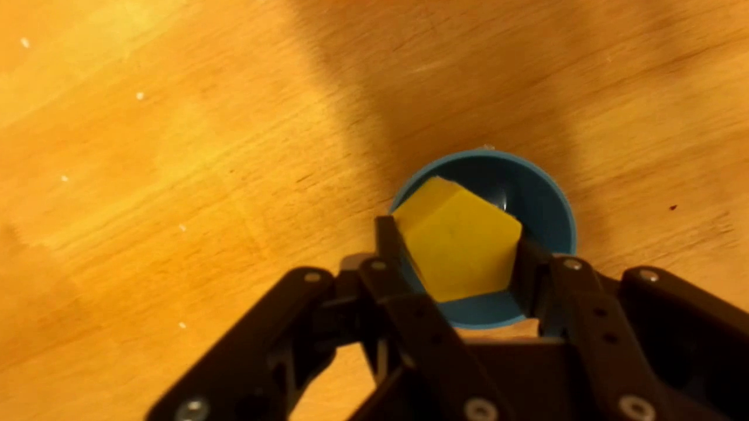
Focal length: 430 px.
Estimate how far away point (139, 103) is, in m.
0.285
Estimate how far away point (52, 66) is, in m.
0.288
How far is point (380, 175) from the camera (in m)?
0.272
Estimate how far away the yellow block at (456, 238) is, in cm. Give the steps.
Physical size ≈ 3.9 cm
Opposite edges: (410, 258), (512, 216)
Apparent size = √((512 - 410)² + (258 - 216)²) = 110 px
Distance from the camera = focal length × physical size / apparent size = 430 × 3.9 / 110 = 15.2 cm
